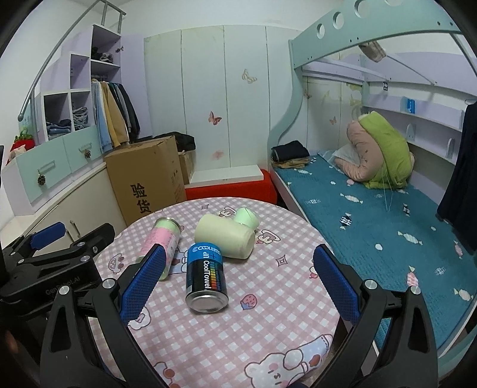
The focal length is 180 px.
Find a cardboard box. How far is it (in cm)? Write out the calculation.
Location: (186, 158)
Endpoints: (187, 151), (187, 184)
Span in the image = 184 - 151 = 33 px
Actual span ~ 28.4 cm
Depth = focal length * actual span / span in the image = 180 * 28.4 / 33 = 154.9 cm
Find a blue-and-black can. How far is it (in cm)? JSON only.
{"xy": [206, 289], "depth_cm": 22.7}
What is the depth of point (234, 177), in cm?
154.8
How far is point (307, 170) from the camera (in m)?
1.46
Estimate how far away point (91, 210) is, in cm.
82.6
